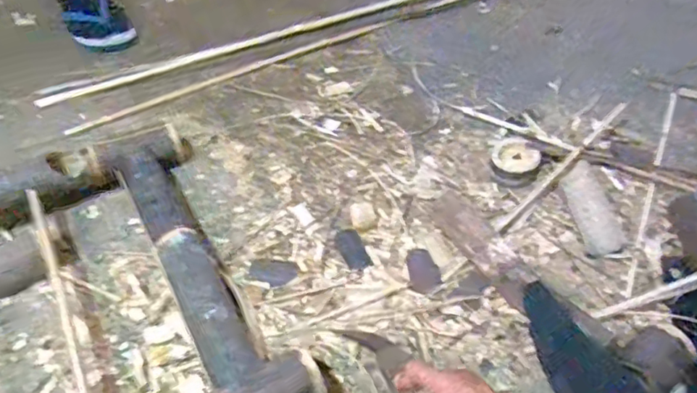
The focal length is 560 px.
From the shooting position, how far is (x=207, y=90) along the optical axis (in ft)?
3.456

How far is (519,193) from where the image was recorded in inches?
33.19

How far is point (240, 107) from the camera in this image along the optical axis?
1.003m

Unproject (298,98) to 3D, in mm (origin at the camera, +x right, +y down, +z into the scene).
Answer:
(-90, -175, 1005)

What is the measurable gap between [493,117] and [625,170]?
21.8cm

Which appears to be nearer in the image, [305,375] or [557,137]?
[305,375]

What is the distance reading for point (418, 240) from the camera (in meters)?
0.797

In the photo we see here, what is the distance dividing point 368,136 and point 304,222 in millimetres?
193

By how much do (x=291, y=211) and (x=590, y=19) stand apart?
0.636 meters

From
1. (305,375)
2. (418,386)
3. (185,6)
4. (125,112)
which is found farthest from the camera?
(185,6)

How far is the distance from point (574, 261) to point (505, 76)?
0.362 metres

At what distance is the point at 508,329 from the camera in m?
0.716

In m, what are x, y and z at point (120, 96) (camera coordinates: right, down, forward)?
(-0.420, -0.185, 1.036)

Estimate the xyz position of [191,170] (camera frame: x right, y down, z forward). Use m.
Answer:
(-0.245, -0.041, 0.877)

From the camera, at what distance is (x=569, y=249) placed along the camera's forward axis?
0.790 m

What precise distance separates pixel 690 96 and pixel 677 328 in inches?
17.77

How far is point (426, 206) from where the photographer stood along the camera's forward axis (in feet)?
2.706

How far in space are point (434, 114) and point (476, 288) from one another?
333 millimetres

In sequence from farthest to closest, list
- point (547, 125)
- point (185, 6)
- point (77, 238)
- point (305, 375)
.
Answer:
point (185, 6) → point (547, 125) → point (77, 238) → point (305, 375)

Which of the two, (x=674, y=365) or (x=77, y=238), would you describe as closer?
(x=674, y=365)

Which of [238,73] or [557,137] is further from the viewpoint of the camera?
[238,73]

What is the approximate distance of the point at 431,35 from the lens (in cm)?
108.9

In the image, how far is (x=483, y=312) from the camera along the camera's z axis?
2.389ft
